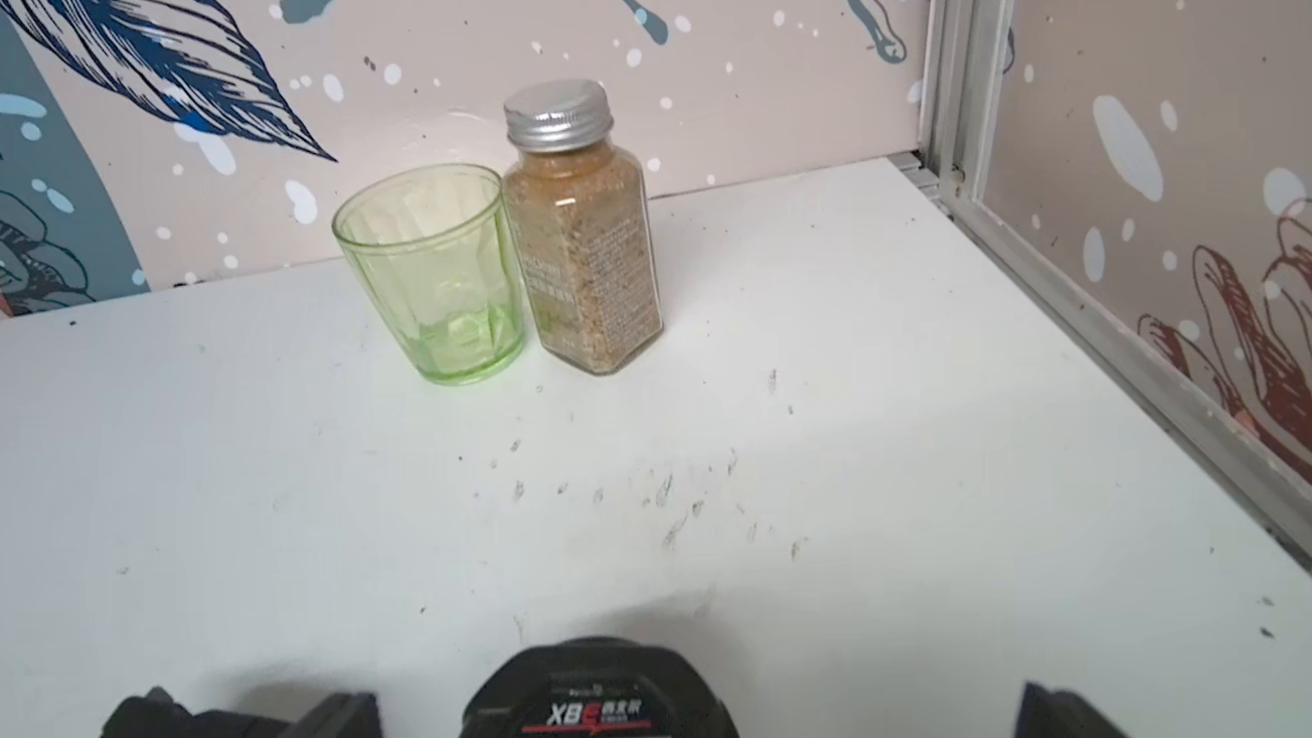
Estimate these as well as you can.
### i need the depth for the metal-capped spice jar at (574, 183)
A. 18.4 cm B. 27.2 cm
B.

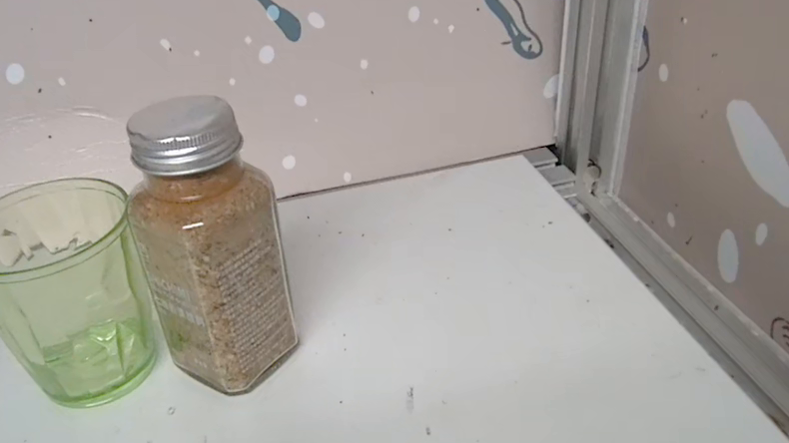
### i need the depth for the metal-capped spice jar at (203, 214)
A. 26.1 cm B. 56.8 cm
A.

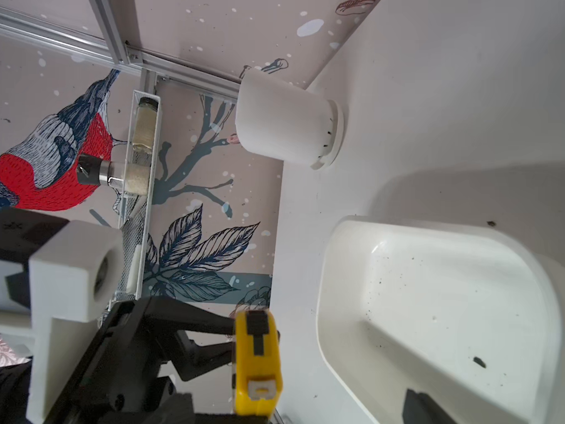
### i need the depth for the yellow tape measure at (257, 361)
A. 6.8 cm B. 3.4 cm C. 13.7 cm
C.

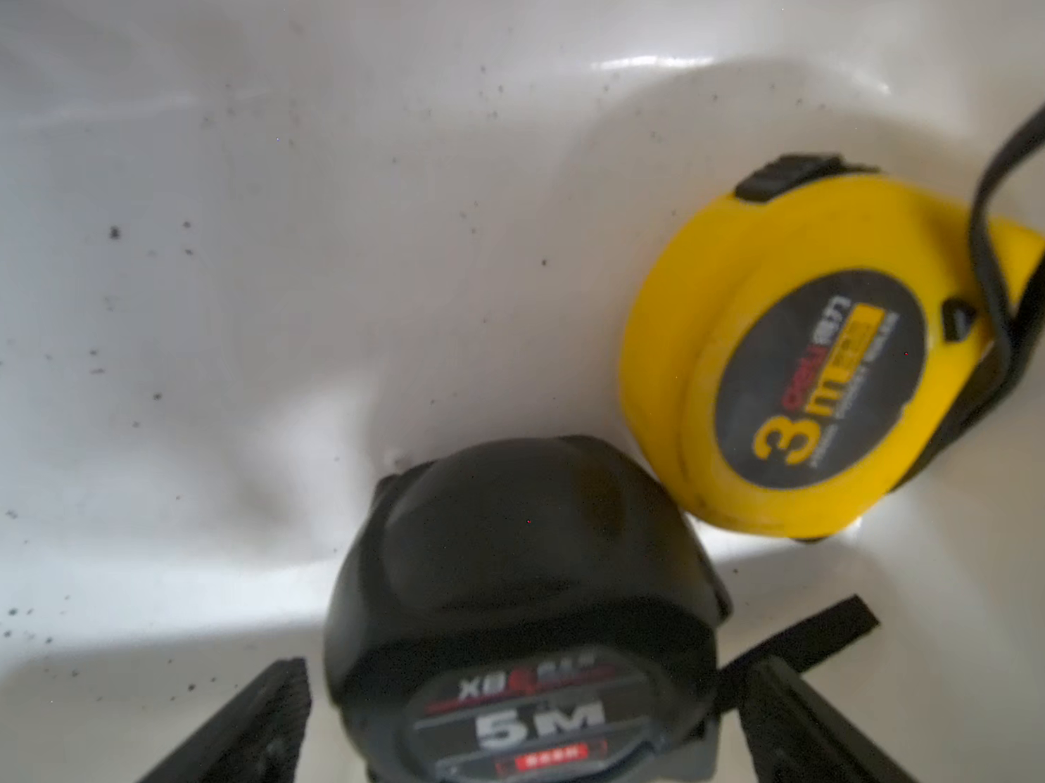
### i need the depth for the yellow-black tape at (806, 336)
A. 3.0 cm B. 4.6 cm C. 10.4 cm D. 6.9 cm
D.

